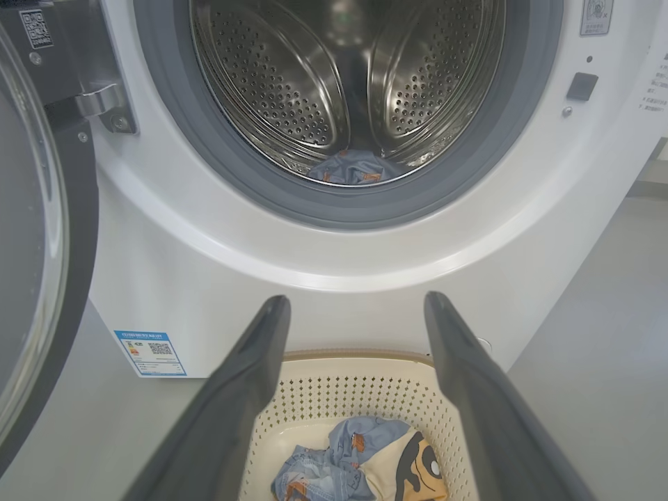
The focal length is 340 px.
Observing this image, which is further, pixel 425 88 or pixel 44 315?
pixel 425 88

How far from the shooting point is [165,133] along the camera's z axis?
0.30 m

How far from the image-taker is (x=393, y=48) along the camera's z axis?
0.48 meters

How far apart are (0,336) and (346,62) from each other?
1.581ft

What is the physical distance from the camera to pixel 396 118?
538 mm

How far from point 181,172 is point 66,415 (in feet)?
1.35

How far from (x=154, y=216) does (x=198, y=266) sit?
6.6 centimetres

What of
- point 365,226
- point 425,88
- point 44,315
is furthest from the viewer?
point 425,88

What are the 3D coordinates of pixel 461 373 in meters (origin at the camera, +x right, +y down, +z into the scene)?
(0.028, 0.027, 0.074)

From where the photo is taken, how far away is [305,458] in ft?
1.37

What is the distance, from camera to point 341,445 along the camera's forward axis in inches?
16.75

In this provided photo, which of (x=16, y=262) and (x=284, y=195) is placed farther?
(x=284, y=195)

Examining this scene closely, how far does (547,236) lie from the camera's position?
0.35m

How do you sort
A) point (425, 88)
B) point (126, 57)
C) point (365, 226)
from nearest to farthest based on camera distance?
point (126, 57) → point (365, 226) → point (425, 88)

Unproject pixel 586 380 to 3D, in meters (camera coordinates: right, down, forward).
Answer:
(0.433, 0.226, 0.546)

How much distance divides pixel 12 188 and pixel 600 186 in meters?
0.43

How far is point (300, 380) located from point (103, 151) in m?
0.32

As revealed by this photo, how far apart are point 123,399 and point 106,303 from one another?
0.20 m

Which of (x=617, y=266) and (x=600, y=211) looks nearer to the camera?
(x=600, y=211)

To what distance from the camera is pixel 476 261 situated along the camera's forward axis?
1.201ft

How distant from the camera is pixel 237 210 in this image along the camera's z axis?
1.134 ft

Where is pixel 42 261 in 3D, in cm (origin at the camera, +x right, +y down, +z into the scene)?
(-13.5, 0.5, 16.6)

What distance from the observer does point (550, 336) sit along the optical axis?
0.61 meters
